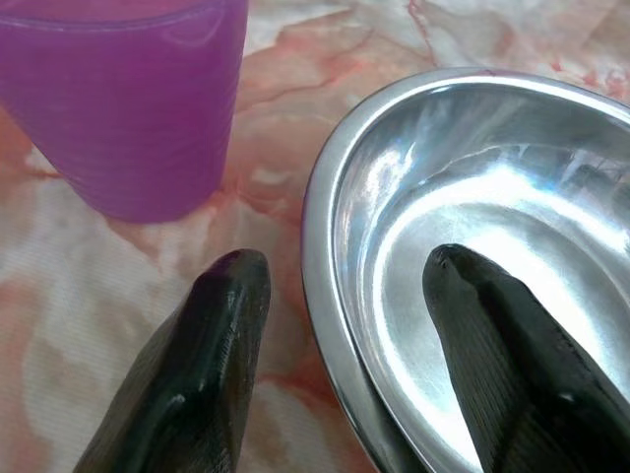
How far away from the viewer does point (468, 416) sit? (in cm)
about 8.2 centimetres

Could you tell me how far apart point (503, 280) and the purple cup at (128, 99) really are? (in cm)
about 8.8 centimetres

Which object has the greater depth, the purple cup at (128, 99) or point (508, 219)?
point (508, 219)

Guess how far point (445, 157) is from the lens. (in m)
about 0.161 metres

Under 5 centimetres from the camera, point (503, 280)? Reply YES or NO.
NO

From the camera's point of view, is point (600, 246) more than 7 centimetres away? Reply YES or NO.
YES

